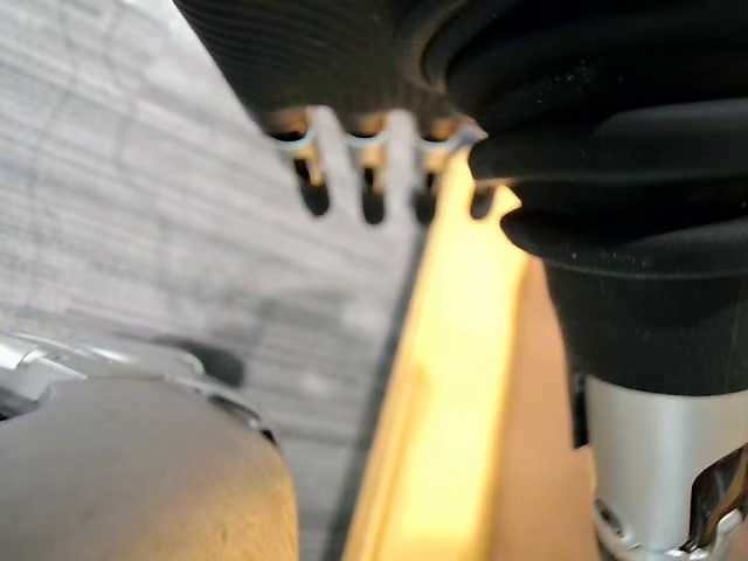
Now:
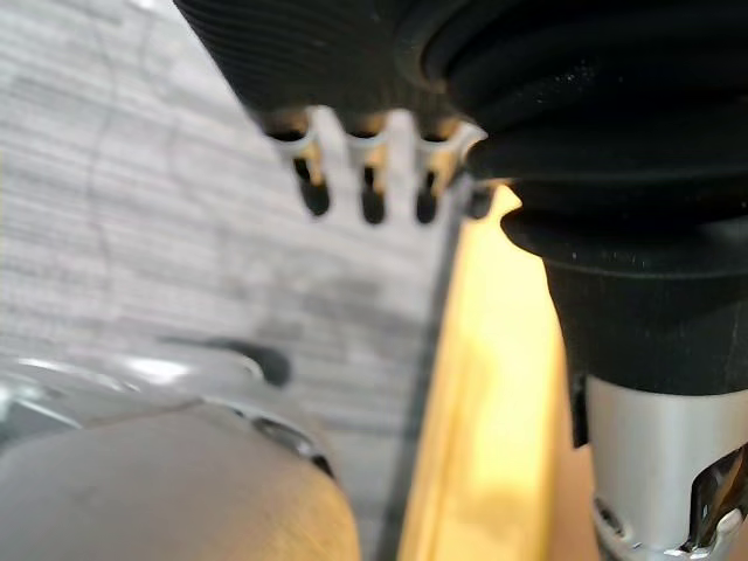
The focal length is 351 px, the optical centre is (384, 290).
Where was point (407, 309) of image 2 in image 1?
[368, 320]
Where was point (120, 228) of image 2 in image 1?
[77, 218]
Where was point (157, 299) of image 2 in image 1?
[109, 293]
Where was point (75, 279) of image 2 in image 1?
[22, 267]
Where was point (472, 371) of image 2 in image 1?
[424, 382]
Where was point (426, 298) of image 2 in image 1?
[387, 311]
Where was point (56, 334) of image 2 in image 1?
out of view
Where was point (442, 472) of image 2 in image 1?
[388, 480]
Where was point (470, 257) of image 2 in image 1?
[429, 274]
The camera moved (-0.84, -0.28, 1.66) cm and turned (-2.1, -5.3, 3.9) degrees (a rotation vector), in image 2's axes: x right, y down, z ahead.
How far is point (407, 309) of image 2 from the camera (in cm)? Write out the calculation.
In image 1: (368, 320)
Lens distortion: small
Corrected for the turn = (368, 320) rotated by (2.1, 5.3, -3.9) degrees = (402, 307)
Shift in x = 402 − 407 = -5 px, too small to triangulate
Depth by eye ≈ 61.4 cm
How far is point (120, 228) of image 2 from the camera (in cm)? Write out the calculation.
In image 1: (77, 218)
Lens distortion: small
Corrected for the turn = (77, 218) rotated by (2.1, 5.3, -3.9) degrees = (124, 229)
Shift in x = 124 − 120 = 4 px, too small to triangulate
Depth by eye ≈ 48.4 cm
